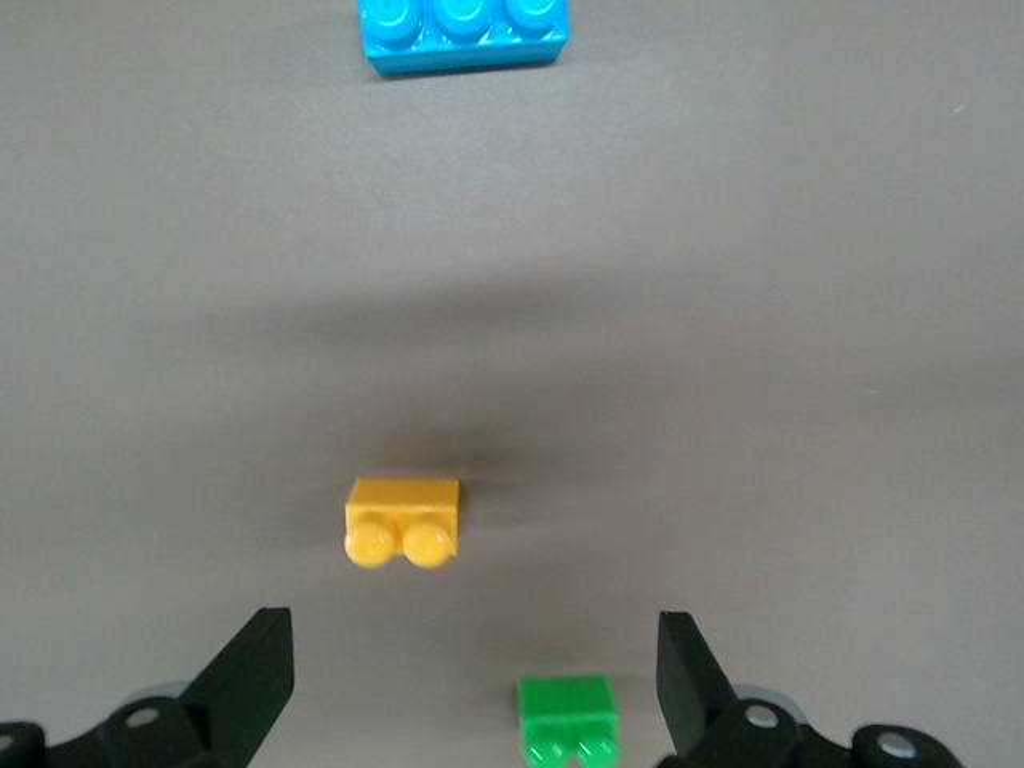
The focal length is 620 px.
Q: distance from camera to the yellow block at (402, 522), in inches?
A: 13.8
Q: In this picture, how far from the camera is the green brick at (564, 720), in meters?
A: 0.402
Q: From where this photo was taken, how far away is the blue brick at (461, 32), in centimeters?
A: 27.4
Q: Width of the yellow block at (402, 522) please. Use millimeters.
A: 63
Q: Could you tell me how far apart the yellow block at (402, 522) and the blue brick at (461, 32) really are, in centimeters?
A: 24.9
